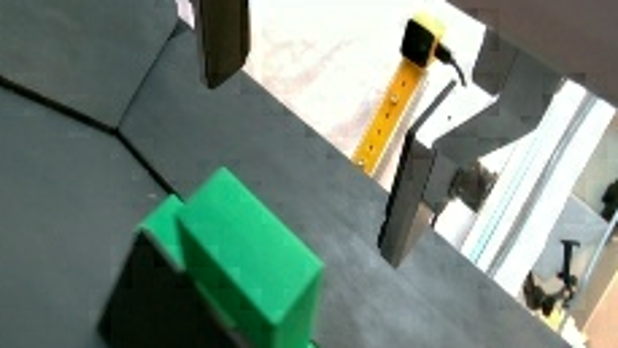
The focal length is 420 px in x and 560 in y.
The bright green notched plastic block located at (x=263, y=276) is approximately 4.3 cm in width.
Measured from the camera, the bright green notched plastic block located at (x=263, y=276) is 17.2 cm away.
